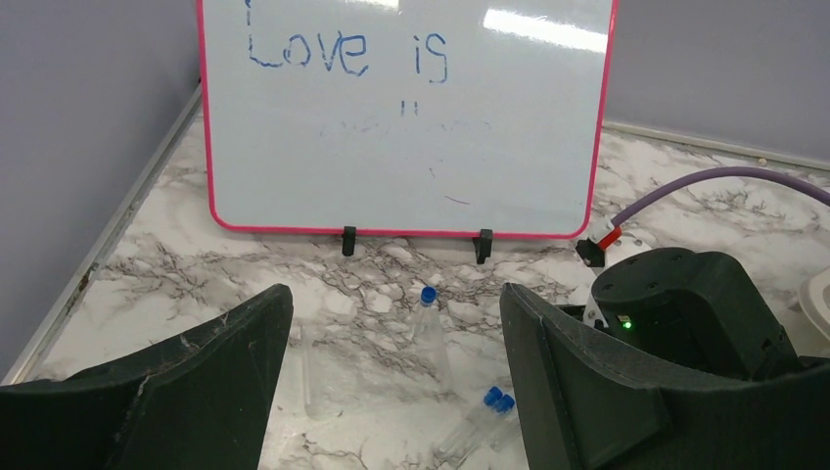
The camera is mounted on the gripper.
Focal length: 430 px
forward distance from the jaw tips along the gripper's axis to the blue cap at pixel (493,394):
0.065 m.
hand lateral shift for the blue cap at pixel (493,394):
Right 0.079 m.
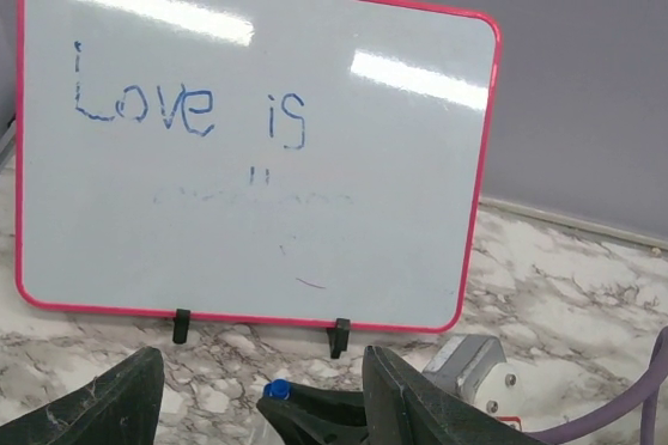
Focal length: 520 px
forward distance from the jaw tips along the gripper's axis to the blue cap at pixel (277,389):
0.102 m.
